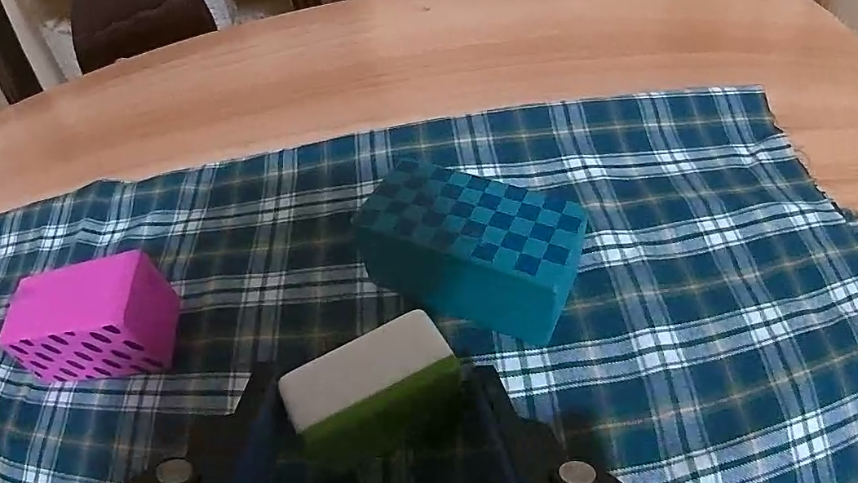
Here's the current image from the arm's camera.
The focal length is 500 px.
Q: If a sheet slid horizontally across the camera's lens and covered the white-and-green block located at (382, 390) before the magenta block located at (92, 320), which side did it come in from, left or right?
A: Right
Q: If the magenta block located at (92, 320) were shoved sideways into the teal checkered block located at (482, 250), which side of the magenta block located at (92, 320) would take the hit, right or left, as the camera sees it?
A: Right
